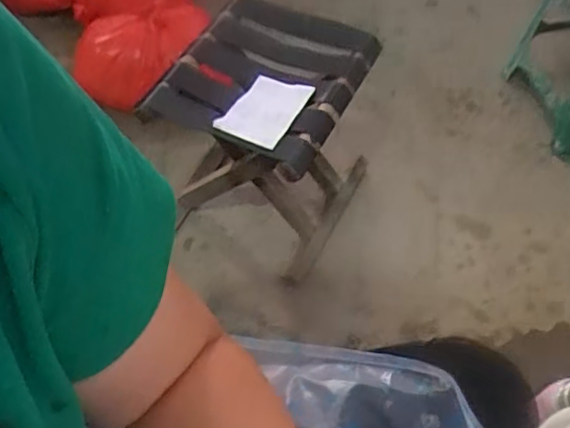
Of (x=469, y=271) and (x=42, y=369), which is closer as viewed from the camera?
(x=42, y=369)

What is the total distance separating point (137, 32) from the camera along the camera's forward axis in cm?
134.5

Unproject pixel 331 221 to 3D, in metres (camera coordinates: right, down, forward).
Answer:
(0.085, 0.014, 1.120)

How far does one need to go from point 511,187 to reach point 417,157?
0.635 feet

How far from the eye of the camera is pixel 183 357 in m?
0.322

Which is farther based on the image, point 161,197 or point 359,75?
point 359,75

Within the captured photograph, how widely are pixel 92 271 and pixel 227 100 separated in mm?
690

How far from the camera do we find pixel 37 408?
0.214m

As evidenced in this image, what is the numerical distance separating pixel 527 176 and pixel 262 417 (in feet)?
3.391

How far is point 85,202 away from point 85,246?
17mm

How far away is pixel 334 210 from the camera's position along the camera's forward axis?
43.42 inches

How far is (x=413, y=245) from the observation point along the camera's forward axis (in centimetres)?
111.1

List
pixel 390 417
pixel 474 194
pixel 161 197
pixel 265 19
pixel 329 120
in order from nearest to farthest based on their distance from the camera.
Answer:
pixel 161 197 < pixel 390 417 < pixel 329 120 < pixel 265 19 < pixel 474 194

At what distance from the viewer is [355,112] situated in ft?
4.206

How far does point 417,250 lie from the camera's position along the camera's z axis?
3.630 feet

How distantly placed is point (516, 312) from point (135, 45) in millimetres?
930

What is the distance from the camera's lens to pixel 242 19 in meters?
1.026

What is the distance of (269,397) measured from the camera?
32.1 centimetres

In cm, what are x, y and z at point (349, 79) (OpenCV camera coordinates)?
(9.6, -19.9, 91.0)

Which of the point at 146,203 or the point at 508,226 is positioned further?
the point at 508,226

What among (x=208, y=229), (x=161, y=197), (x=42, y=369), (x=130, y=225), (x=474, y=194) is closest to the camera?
(x=42, y=369)

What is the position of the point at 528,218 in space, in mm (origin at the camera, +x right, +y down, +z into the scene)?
(439, 8, 1110)

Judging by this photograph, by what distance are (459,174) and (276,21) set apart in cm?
51.0
